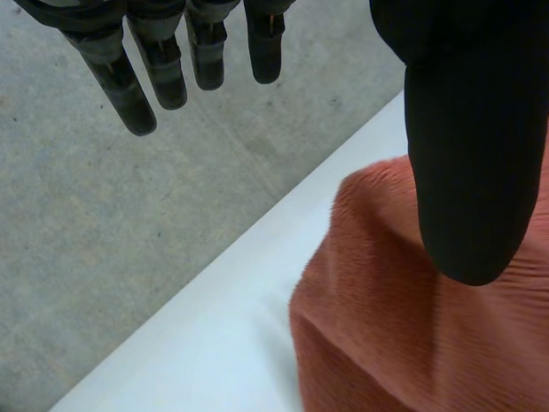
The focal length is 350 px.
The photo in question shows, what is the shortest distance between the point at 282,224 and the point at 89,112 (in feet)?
1.18

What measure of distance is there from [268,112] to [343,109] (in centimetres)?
15.9

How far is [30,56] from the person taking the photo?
0.53 meters

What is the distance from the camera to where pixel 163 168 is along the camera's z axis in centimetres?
60.0

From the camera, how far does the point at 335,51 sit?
0.69 meters

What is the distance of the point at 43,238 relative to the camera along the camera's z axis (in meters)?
0.55

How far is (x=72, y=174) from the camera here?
1.828ft

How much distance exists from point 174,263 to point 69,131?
0.27 m

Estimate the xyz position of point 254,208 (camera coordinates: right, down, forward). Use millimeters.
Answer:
(-38, 5, 656)

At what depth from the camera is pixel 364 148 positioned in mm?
573

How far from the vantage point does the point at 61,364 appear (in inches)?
22.48

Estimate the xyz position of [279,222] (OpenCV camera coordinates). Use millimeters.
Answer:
(8, 27, 555)

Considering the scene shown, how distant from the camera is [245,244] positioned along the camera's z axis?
0.59 m

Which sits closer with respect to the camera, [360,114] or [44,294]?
[44,294]

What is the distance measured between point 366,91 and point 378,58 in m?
0.07

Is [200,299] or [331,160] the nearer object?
[200,299]

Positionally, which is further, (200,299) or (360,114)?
(360,114)
